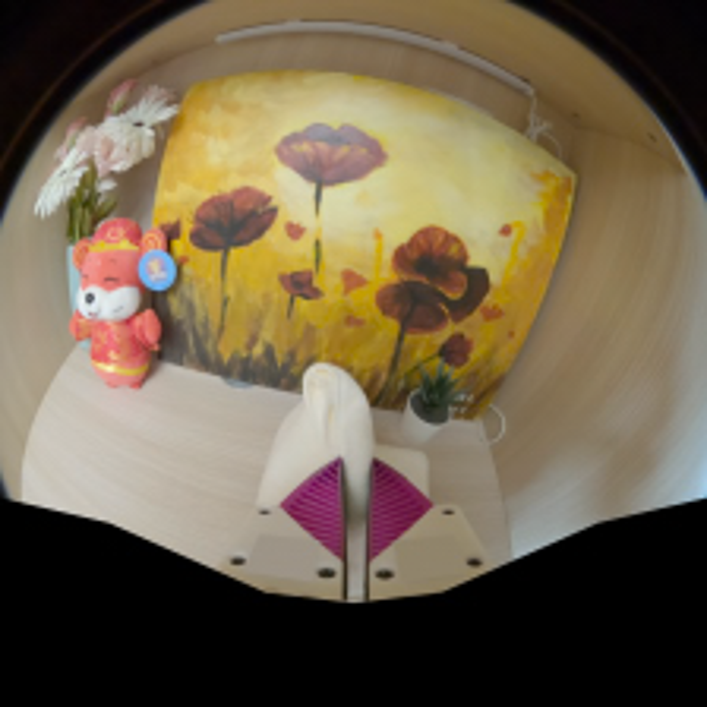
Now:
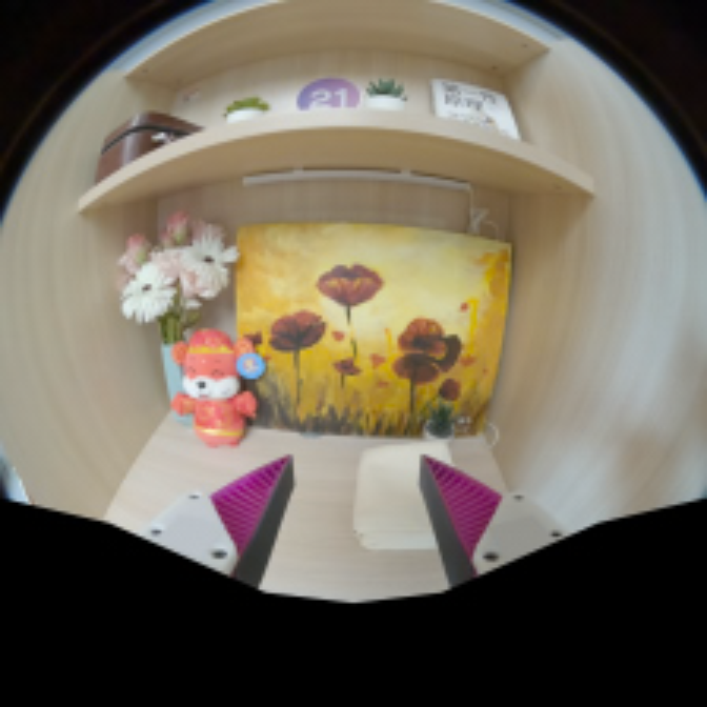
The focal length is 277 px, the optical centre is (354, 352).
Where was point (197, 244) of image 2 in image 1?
[133, 110]
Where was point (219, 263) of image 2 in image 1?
[148, 126]
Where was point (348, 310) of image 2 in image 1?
[319, 192]
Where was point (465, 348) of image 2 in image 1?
[492, 293]
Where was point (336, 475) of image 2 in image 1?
[263, 455]
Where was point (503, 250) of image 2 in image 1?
[566, 178]
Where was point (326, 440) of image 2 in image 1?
[258, 394]
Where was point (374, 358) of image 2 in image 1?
[347, 276]
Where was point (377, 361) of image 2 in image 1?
[351, 282]
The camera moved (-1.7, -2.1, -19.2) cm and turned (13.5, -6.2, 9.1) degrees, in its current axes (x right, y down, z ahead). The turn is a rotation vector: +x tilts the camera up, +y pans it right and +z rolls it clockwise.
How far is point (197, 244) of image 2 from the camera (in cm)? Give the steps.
Same point in image 1: (133, 110)
Lens distortion: too large to triangulate
Estimated depth ≈ 39.2 cm
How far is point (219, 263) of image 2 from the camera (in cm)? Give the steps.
Same point in image 1: (148, 126)
Lens distortion: too large to triangulate
Estimated depth ≈ 40.7 cm
